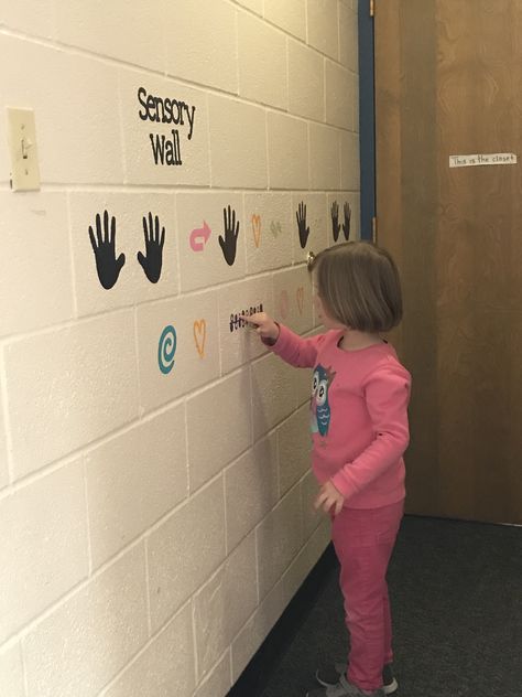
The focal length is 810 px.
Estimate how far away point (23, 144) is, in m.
1.20
